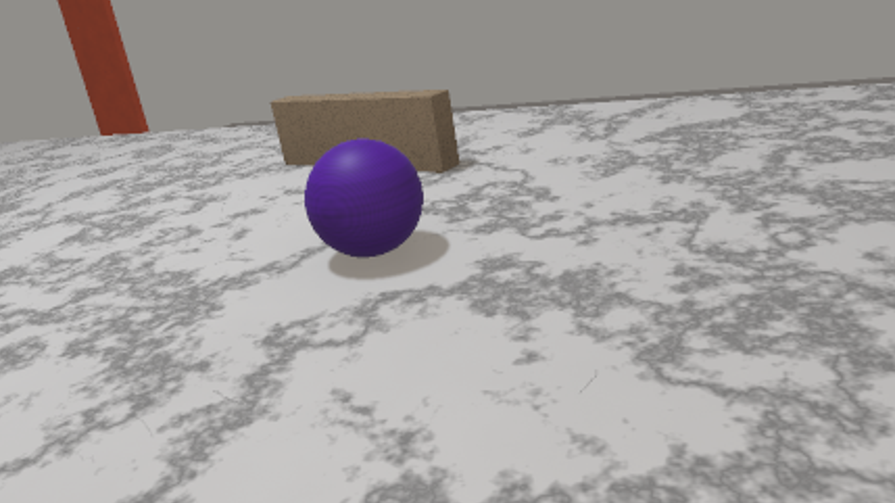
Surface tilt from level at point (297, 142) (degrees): 90
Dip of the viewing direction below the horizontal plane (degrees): 22
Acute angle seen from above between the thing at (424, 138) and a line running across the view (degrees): 37
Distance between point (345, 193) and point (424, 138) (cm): 16.1
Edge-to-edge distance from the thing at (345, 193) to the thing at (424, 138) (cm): 10.2
